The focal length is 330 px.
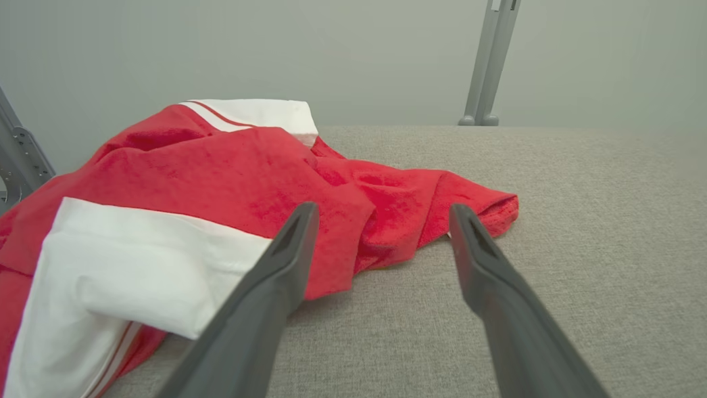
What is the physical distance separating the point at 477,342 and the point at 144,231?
0.193m

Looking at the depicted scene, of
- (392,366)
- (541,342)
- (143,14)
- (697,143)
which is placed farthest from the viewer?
(143,14)

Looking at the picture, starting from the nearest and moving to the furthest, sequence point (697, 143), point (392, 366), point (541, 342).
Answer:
1. point (541, 342)
2. point (392, 366)
3. point (697, 143)

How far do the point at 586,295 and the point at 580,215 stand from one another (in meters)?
0.084

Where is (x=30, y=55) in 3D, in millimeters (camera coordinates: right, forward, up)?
(-573, 580, 253)

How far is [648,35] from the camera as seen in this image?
1.892 feet

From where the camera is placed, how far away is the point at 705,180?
305 millimetres

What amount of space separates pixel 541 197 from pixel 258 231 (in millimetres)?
239

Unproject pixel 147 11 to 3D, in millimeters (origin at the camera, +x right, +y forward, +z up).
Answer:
(-341, 549, 312)

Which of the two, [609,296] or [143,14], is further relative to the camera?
[143,14]

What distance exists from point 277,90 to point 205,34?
0.490 feet

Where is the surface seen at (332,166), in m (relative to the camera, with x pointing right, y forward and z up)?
(-0.016, 0.253, 0.025)

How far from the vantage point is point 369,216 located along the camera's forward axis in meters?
0.201

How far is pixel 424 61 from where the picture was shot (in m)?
0.613

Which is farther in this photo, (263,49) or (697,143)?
(263,49)

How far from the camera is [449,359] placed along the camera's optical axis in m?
0.180

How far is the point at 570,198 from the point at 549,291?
11.3 centimetres

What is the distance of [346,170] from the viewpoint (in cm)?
25.2

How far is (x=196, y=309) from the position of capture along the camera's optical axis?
6.06 inches

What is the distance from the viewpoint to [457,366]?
0.580 ft

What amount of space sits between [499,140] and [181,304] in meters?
0.340

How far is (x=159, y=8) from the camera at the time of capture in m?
0.547
